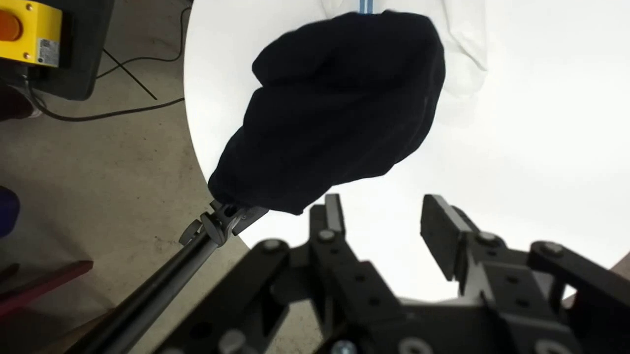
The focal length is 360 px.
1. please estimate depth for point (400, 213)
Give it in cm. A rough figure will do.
Somewhere near 67 cm.
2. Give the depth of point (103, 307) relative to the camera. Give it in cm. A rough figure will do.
Estimated at 155 cm.
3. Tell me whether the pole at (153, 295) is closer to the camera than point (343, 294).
no
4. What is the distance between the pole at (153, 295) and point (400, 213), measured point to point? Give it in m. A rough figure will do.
The distance is about 0.49 m.
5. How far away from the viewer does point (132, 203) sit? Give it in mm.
It's 1459 mm away.
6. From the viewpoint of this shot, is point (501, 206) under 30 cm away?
no
